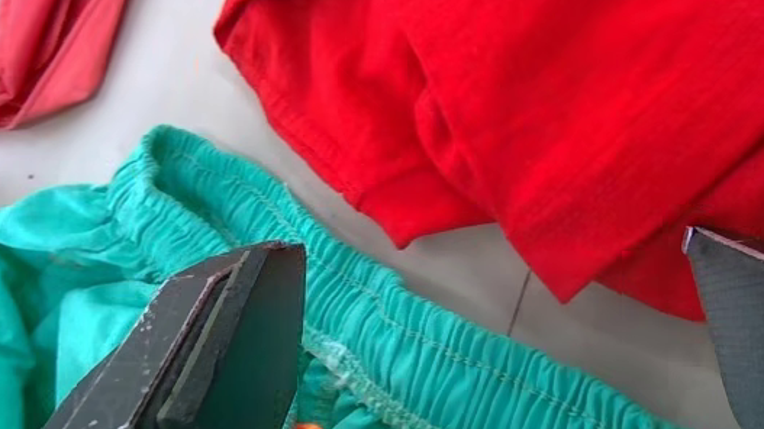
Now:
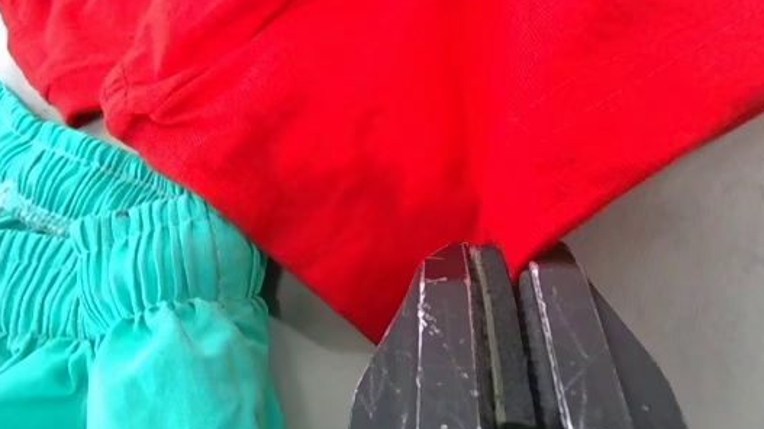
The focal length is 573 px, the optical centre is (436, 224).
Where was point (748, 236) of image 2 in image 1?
out of view
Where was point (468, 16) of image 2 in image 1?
out of view
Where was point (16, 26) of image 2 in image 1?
[273, 93]
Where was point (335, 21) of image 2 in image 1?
out of view
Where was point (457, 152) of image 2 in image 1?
out of view
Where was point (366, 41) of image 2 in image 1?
out of view
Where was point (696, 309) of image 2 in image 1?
out of view
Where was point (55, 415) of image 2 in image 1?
out of view
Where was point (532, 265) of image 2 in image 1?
on the gripper
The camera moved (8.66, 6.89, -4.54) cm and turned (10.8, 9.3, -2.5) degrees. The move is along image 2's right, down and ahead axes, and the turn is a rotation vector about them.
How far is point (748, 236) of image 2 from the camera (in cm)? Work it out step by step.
In image 1: out of view, so can't triangulate
Estimated depth ≈ 9.4 cm
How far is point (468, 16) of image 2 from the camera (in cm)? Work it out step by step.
In image 1: out of view, so can't triangulate
Estimated depth ≈ 12.1 cm
